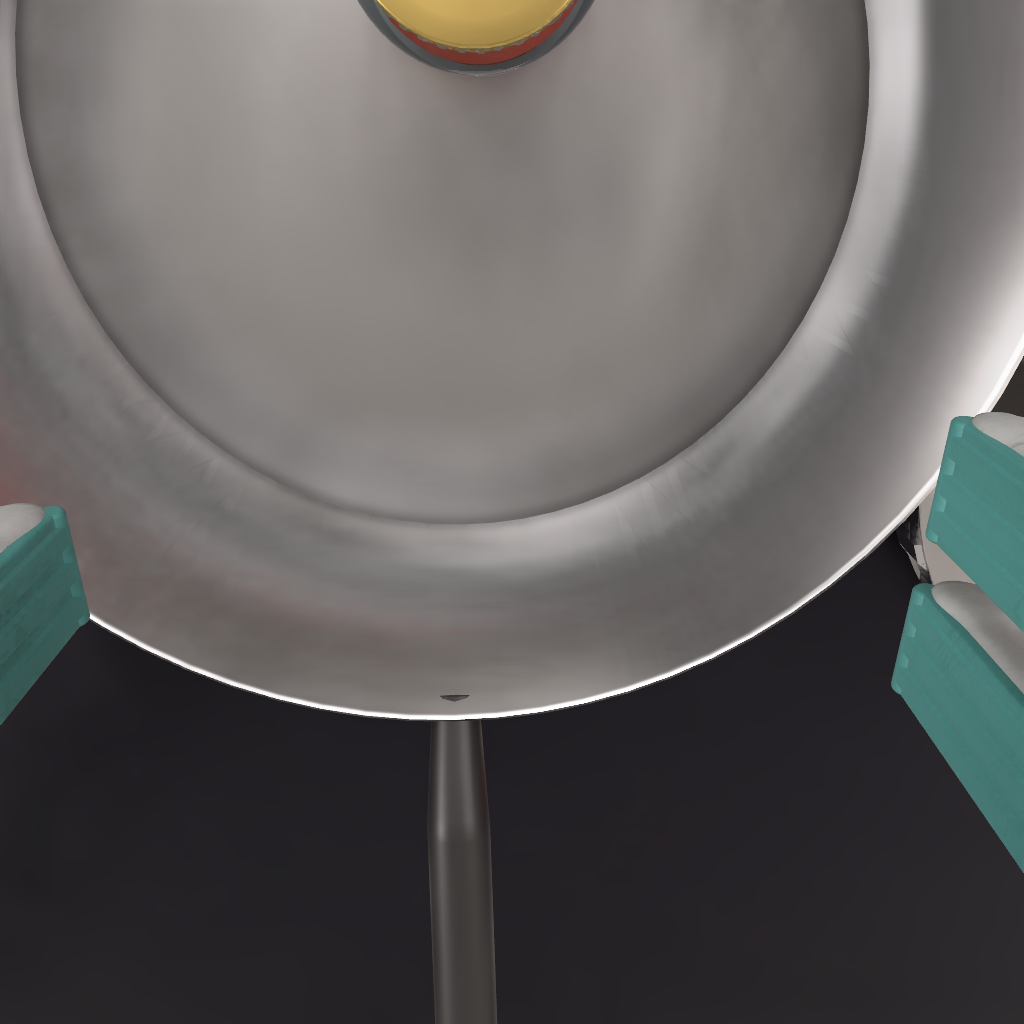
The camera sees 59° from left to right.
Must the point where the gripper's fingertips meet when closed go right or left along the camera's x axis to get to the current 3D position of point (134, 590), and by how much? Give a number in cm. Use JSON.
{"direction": "left", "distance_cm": 10.9}

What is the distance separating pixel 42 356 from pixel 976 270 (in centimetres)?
27.6

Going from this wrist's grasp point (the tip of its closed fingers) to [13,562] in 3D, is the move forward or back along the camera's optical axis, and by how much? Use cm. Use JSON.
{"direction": "back", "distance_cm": 1.8}

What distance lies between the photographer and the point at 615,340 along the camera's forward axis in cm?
32.5

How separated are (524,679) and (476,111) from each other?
0.18 meters

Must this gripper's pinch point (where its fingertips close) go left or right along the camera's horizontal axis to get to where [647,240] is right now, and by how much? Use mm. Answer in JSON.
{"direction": "right", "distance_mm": 48}

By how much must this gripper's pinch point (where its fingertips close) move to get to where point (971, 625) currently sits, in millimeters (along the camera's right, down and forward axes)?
(63, 8, -9)

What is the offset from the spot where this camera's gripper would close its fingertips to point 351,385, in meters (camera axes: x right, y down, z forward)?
(-0.057, -0.053, 0.200)

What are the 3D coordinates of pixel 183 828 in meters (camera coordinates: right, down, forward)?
(-0.156, 0.150, 0.429)

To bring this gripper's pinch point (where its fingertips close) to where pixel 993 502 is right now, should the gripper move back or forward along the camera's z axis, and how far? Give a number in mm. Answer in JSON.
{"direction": "back", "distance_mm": 19}

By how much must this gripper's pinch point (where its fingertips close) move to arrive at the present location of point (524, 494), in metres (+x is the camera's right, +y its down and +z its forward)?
(0.006, -0.014, 0.220)

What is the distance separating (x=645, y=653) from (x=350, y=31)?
212 mm

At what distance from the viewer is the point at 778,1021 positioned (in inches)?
19.62

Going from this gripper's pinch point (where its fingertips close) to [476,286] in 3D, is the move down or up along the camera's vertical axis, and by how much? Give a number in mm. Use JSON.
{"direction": "up", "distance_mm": 86}

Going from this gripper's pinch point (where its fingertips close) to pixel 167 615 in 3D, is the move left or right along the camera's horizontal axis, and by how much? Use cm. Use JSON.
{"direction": "left", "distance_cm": 9.9}

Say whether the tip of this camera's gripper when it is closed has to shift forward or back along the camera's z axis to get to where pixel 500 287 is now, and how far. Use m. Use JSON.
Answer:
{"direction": "forward", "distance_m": 0.186}

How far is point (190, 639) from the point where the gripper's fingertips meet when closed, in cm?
16.4

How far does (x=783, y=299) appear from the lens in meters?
0.32

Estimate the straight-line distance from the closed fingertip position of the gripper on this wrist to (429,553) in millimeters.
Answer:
209

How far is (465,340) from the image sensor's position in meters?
0.32
